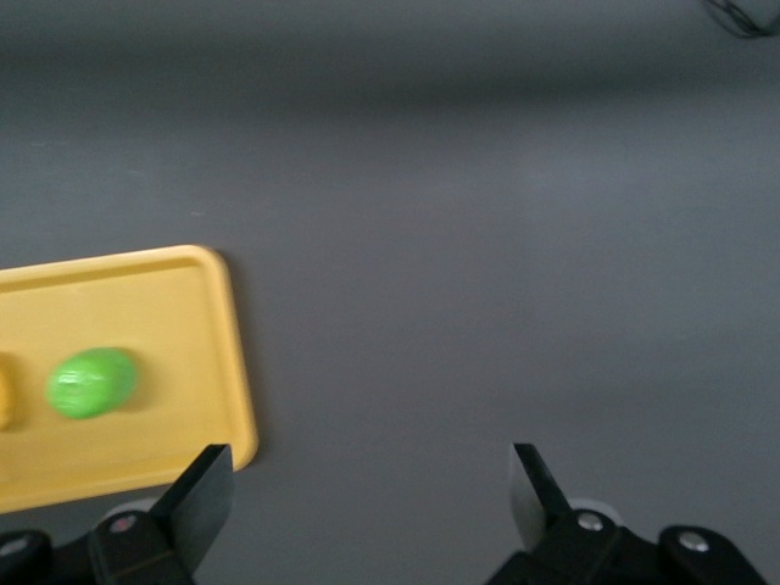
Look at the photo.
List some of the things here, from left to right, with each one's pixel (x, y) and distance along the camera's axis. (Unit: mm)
green plastic fruit: [89, 383], 495 mm
yellow tray: [171, 308], 552 mm

